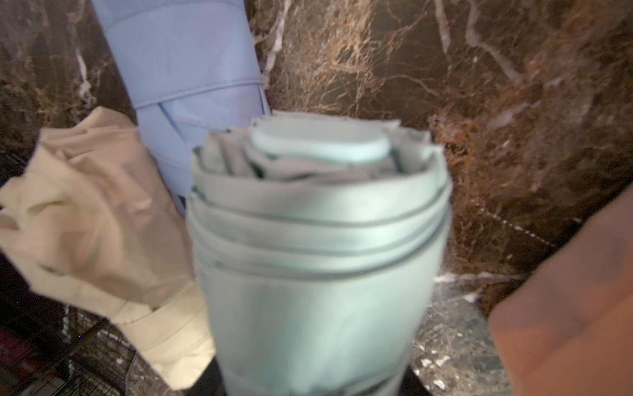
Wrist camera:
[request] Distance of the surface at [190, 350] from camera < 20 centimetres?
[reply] yes
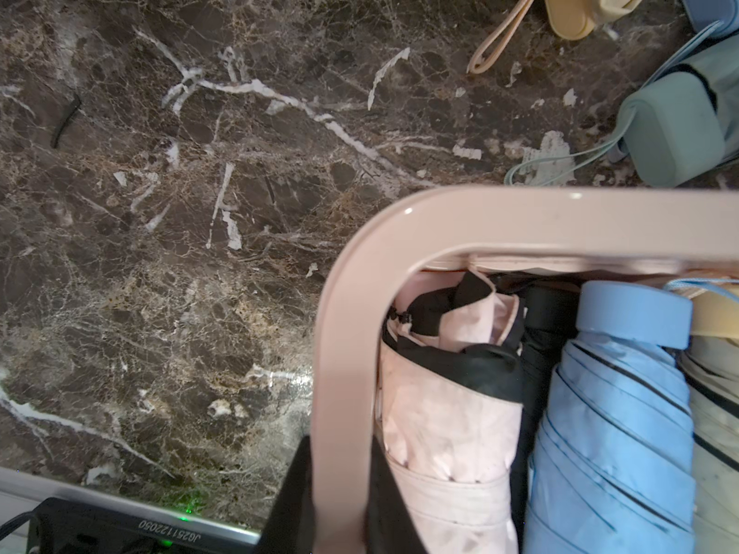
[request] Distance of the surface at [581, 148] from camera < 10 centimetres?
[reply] no
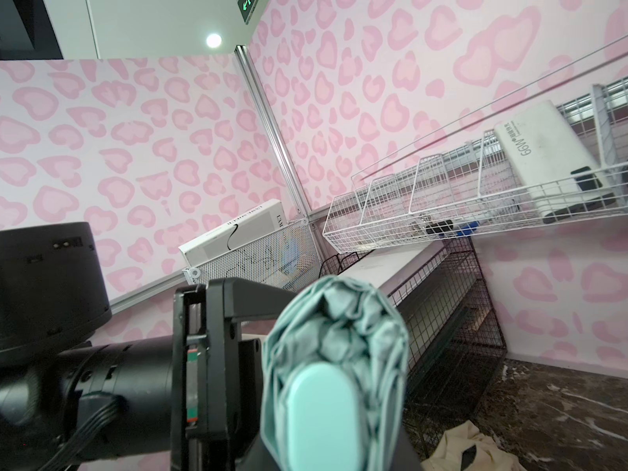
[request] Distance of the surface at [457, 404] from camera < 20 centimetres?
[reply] no
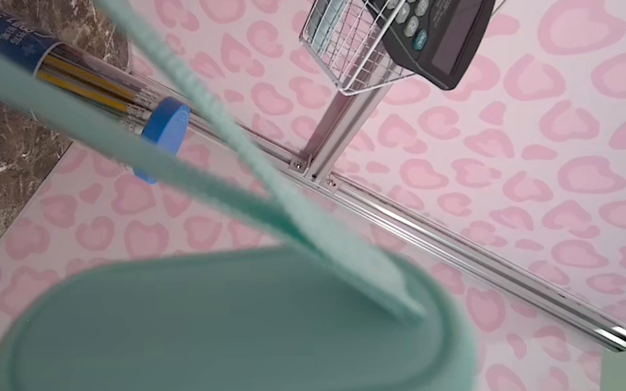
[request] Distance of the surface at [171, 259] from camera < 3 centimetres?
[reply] no
